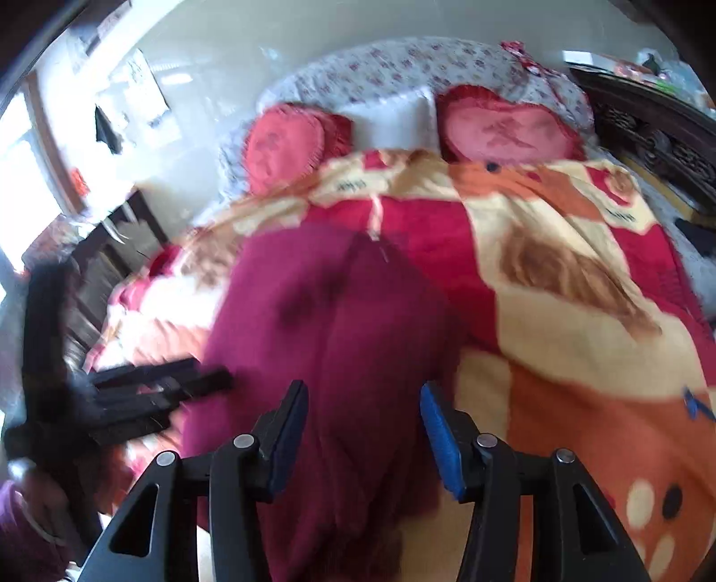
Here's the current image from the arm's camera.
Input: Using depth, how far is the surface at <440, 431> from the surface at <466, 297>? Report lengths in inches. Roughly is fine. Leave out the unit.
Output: 6
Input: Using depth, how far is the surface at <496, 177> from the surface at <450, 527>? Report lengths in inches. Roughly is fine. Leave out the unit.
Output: 18
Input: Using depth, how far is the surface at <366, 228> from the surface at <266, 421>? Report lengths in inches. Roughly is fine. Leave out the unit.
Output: 13
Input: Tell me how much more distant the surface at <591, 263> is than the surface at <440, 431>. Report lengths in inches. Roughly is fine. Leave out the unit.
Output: 6
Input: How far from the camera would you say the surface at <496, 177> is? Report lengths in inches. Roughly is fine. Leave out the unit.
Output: 15
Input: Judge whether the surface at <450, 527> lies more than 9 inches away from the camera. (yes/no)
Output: no
